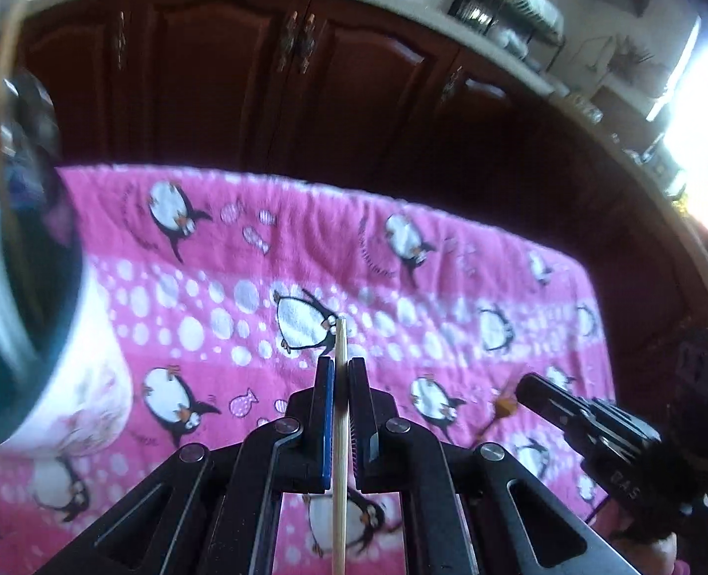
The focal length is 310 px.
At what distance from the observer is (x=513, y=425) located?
0.761ft

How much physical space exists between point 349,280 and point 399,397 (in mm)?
100

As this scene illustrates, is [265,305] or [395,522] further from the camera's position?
[265,305]

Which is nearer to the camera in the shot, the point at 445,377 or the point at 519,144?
the point at 445,377

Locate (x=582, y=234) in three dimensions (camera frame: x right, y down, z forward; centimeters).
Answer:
(65.4, -15.4, 68.1)

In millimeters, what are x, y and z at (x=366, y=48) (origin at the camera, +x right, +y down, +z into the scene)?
(38, -567, 560)

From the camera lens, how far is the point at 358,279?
0.246 meters

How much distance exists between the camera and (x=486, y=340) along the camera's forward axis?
0.910ft

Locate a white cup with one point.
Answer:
(70,368)

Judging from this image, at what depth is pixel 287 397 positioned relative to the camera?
0.616 feet

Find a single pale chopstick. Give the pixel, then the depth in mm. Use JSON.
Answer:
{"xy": [340, 466], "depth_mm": 115}

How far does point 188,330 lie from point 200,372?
31 millimetres

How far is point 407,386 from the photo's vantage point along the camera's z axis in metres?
0.223

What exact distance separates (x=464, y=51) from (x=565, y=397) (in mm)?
836

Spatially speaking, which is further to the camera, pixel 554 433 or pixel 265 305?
pixel 554 433

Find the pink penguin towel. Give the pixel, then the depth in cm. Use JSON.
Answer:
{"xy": [442, 279], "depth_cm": 27.1}

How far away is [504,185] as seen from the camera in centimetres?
92.3

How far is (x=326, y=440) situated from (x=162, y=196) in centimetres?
20.6

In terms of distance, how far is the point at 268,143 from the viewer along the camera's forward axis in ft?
2.382

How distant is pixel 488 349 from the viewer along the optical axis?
10.78 inches
